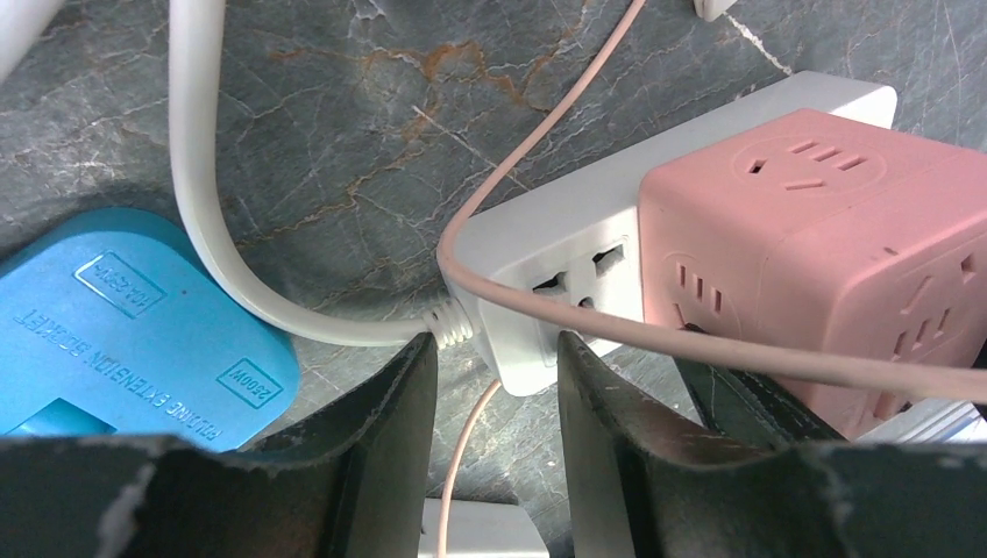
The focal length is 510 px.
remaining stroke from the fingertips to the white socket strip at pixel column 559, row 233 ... 0.016 metres
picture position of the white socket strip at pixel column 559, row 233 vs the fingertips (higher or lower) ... higher
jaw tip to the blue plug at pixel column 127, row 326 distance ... 0.090 metres
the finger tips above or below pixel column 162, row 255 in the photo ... below
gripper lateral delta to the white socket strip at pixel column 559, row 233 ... 0.018 metres to the right
